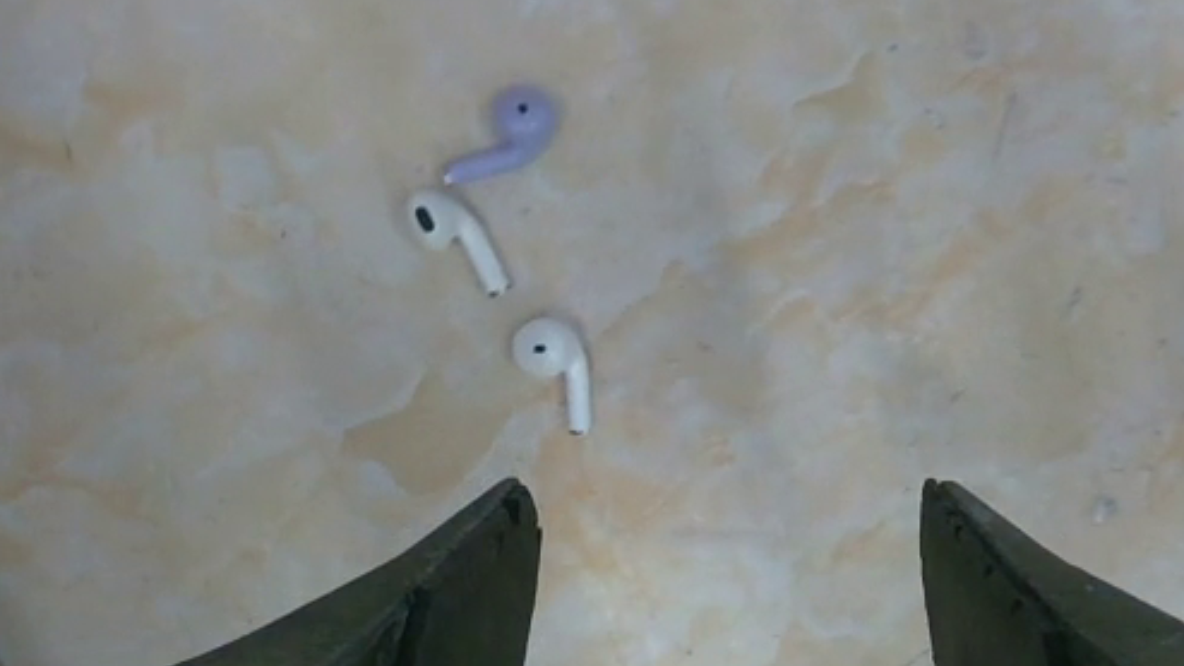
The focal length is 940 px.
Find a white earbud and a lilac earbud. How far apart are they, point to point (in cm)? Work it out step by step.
White earbud: pixel (546, 347), depth ≈ 24.8 cm
Lilac earbud: pixel (524, 114), depth ≈ 23.5 cm
Offset in the image plane ≈ 5.8 cm
Depth offset = 24.8 − 23.5 = 1.3 cm
Distance = √(offset in the image plane² + depth offset²) = √(5.8² + 1.3²) = 5.9 cm
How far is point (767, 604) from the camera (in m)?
0.270
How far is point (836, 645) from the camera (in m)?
0.275
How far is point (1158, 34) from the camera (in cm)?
28.0
